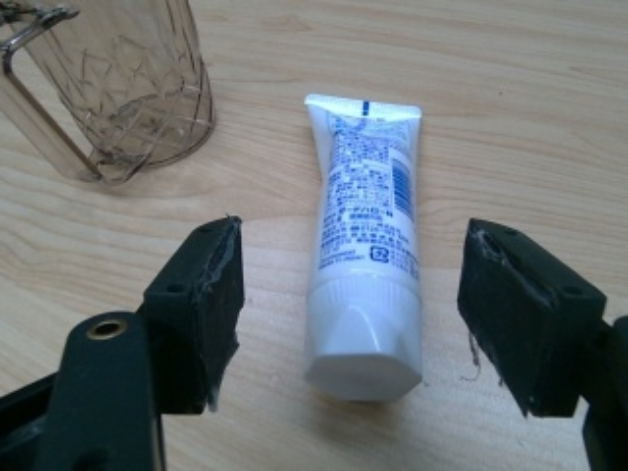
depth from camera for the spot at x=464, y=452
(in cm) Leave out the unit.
13.6

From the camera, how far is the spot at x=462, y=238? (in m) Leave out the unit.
0.185

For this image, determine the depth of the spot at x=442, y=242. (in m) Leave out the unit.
0.185

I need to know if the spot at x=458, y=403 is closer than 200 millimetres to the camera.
Yes

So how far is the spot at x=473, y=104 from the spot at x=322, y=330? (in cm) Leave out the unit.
17.6

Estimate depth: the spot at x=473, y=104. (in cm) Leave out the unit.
24.0

